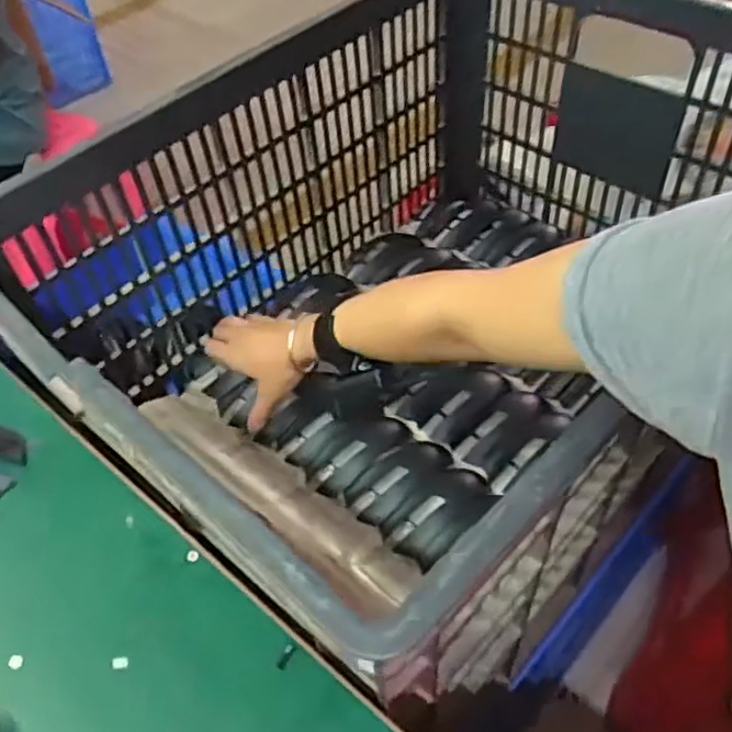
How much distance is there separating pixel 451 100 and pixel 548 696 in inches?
33.53

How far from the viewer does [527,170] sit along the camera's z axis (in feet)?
3.201

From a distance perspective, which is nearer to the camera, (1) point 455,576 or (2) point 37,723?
(1) point 455,576

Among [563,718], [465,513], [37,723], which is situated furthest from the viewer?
[563,718]

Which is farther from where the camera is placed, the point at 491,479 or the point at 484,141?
the point at 484,141

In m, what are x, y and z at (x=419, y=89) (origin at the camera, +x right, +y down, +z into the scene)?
(0.066, -0.342, 0.887)

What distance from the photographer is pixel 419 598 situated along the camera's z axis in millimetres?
335

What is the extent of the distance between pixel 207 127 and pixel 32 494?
375 millimetres

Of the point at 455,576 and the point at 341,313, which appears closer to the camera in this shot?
the point at 455,576

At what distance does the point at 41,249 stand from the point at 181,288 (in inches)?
6.48

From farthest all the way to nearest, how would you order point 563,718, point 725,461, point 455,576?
point 563,718, point 455,576, point 725,461

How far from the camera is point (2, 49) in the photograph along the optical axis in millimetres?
1097

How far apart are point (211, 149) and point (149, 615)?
0.448m

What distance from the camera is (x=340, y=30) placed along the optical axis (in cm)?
74.3

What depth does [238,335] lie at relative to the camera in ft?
2.388

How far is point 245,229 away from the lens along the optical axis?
0.777m

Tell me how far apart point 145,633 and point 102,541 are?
68 mm

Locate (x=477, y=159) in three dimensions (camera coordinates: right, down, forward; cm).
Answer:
(15.5, -28.9, 100.8)

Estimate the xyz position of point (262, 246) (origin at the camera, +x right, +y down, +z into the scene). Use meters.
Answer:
(-0.116, -0.136, 0.810)

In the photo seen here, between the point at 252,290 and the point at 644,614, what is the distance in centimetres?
71.6

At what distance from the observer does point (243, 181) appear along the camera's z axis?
2.420ft

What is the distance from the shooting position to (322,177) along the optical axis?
2.734ft

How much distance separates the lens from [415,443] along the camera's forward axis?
749 mm
